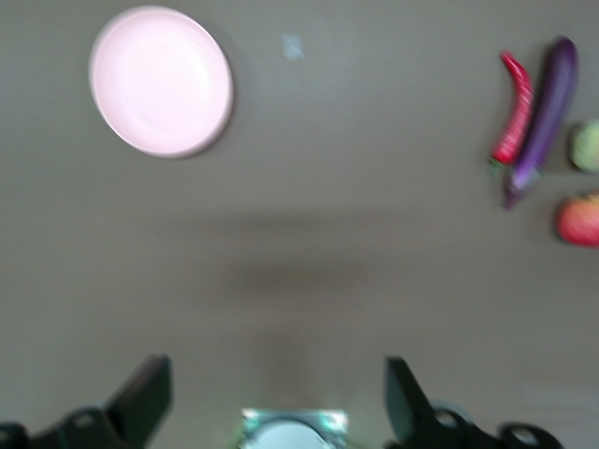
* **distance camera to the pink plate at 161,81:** 53.3 cm
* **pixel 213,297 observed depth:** 63.3 cm
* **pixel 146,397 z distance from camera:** 12.7 cm
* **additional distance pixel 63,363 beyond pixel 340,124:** 11.3 cm
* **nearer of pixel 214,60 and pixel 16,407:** pixel 214,60
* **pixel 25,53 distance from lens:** 52.9 cm
